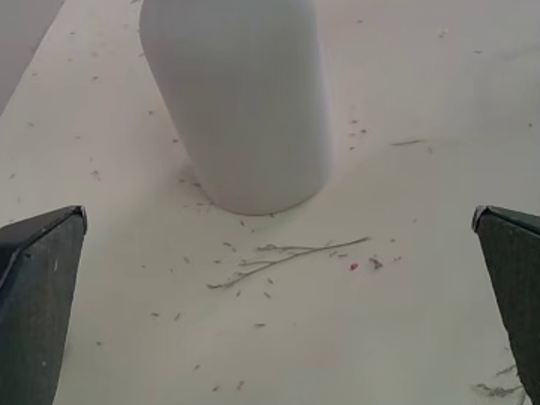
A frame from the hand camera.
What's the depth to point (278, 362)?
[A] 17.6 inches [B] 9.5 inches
[B] 9.5 inches
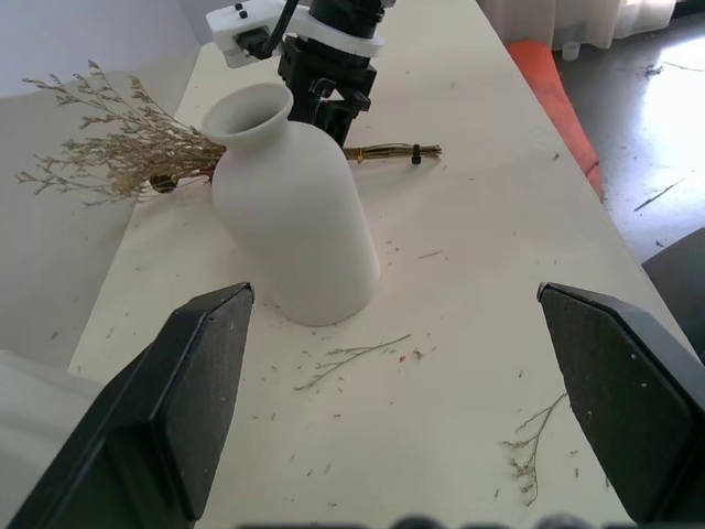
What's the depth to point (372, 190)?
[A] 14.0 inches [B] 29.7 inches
[A] 14.0 inches
